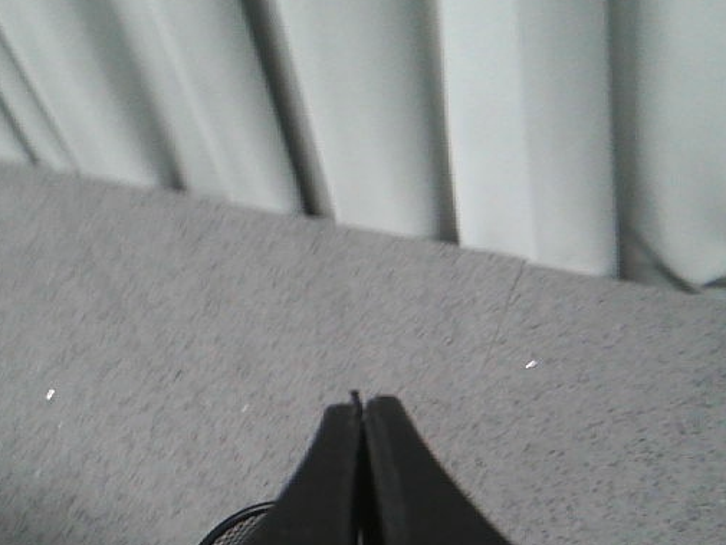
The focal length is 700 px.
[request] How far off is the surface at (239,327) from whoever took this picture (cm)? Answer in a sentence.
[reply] In this image, the depth of the surface at (239,327) is roughly 57.2 cm.
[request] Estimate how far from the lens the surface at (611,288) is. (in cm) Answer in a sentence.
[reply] In camera coordinates, the surface at (611,288) has a depth of 54.1 cm.
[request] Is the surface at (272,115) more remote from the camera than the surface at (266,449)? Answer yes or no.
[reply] Yes.
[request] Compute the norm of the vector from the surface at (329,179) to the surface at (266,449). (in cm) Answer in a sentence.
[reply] The distance from the surface at (329,179) to the surface at (266,449) is 24.6 cm.
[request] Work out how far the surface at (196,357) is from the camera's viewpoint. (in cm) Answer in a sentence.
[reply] The z-distance from the camera to the surface at (196,357) is 55.7 cm.
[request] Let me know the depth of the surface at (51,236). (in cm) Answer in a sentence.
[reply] From the lens, the surface at (51,236) is about 69.8 cm away.
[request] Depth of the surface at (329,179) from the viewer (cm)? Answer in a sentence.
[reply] The surface at (329,179) has a depth from the camera of 62.0 cm.
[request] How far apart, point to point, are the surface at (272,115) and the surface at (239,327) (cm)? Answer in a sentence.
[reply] The surface at (239,327) lies at a distance from the surface at (272,115) of about 18.6 cm.
